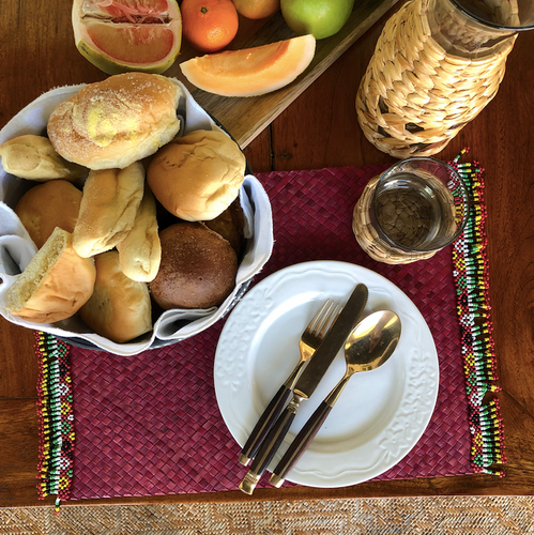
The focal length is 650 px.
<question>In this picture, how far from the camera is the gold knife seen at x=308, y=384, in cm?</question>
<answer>64 cm.</answer>
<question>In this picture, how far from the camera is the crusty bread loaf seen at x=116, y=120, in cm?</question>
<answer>53 cm.</answer>
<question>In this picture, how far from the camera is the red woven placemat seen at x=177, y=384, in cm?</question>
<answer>67 cm.</answer>
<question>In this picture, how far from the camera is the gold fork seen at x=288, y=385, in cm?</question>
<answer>64 cm.</answer>
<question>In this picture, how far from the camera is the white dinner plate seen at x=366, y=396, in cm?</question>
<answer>65 cm.</answer>
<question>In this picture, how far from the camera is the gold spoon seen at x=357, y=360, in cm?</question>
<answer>65 cm.</answer>
